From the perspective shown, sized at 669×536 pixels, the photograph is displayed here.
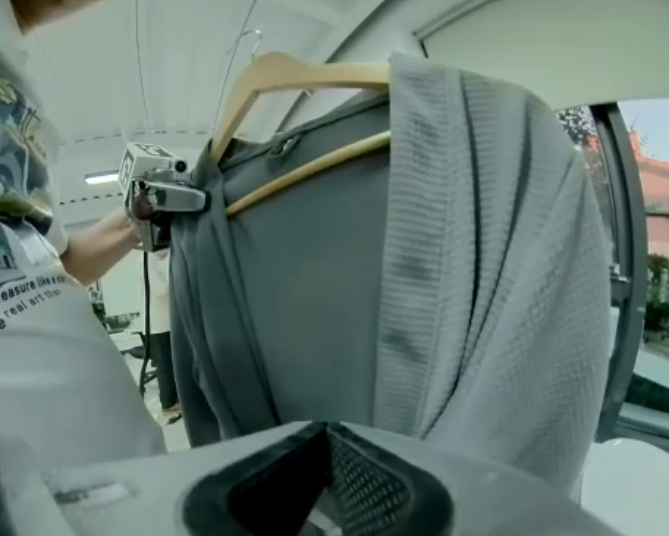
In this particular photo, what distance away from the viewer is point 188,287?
24.7cm

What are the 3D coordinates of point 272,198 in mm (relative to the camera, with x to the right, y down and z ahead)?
(-61, -70, 216)

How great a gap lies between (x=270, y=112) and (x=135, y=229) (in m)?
2.486

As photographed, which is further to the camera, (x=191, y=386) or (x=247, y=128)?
(x=247, y=128)

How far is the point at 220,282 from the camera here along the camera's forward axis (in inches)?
9.26

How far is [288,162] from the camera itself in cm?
20.4

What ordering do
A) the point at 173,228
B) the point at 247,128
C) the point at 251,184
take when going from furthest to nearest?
1. the point at 247,128
2. the point at 173,228
3. the point at 251,184

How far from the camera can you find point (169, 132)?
2017 millimetres

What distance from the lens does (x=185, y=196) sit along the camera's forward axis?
235 mm

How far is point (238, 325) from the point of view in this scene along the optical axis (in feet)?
0.749

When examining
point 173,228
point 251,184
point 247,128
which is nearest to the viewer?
point 251,184

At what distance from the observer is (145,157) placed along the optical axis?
23.5 cm

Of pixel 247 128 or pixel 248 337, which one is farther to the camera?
pixel 247 128

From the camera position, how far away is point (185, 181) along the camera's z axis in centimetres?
28.8

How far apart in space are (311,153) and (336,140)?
25 mm

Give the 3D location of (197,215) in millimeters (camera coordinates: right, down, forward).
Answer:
(-169, -71, 252)

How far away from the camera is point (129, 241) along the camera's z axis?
28.5cm

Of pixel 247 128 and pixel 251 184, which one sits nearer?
pixel 251 184

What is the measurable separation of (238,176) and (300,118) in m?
2.122

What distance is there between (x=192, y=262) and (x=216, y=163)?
0.393 feet

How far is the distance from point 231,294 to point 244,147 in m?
0.166

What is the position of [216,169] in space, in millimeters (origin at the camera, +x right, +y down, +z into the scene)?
(-133, -117, 233)

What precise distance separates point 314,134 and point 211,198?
0.456ft
